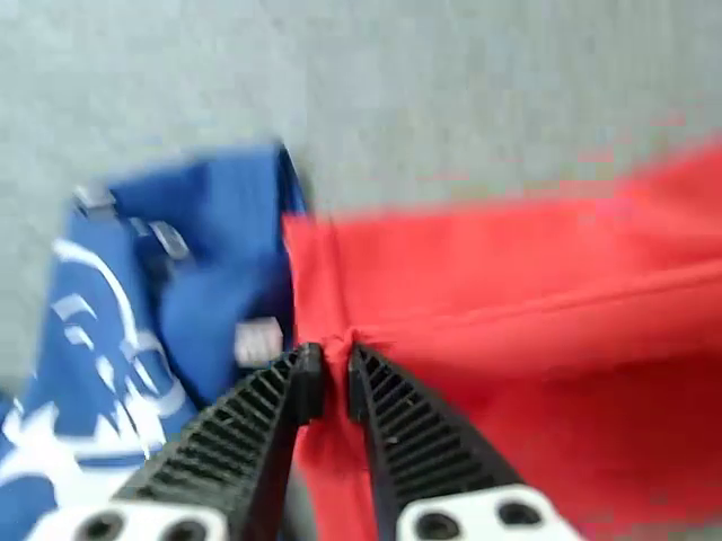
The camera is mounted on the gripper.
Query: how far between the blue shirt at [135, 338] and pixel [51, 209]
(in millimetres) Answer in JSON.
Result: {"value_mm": 132}
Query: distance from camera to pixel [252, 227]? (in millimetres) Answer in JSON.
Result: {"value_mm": 233}
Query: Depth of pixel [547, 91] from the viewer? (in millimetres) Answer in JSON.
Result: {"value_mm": 239}
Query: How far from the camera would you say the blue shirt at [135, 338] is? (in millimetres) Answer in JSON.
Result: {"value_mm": 186}
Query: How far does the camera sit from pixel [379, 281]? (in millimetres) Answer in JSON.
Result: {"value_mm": 196}
